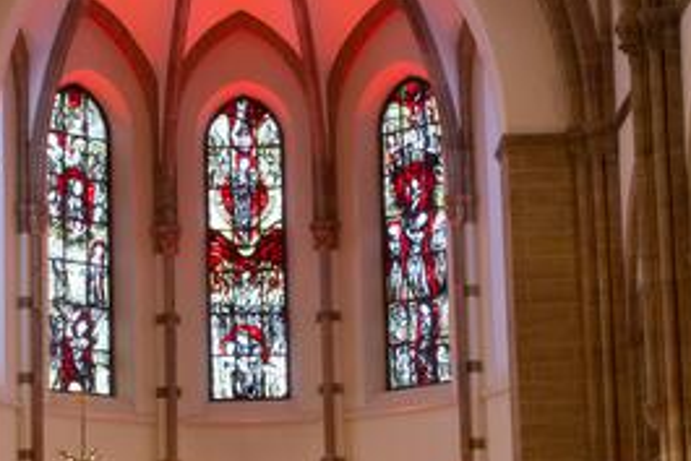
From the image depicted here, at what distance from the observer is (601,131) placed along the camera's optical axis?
32250mm

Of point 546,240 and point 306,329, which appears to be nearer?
point 546,240

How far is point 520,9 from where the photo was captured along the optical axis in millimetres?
33100

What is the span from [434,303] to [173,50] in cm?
579

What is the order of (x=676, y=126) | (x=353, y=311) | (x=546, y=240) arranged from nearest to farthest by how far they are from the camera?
(x=676, y=126), (x=546, y=240), (x=353, y=311)

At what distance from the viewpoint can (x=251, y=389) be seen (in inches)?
1555

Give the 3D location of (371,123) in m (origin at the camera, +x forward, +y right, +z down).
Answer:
(39.65, 0.42, -1.72)

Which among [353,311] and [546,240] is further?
[353,311]

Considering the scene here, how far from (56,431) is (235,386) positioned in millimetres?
3468

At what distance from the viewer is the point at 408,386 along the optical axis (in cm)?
3864

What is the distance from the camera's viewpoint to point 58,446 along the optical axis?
37.2 meters

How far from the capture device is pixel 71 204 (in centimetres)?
3893

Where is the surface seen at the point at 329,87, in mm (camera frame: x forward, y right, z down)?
(39680, -255, -2311)

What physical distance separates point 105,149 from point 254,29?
3094 mm

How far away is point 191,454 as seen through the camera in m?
38.8

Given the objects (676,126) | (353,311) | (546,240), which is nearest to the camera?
(676,126)

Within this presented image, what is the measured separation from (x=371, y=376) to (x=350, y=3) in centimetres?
591

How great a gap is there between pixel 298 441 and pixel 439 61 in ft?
21.3

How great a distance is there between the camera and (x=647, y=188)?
28.4 metres

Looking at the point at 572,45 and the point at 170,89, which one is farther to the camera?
the point at 170,89

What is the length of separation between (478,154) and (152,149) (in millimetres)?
5694

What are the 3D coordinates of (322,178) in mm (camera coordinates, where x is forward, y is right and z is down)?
(39519, -379, -838)

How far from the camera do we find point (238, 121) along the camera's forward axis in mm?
40295
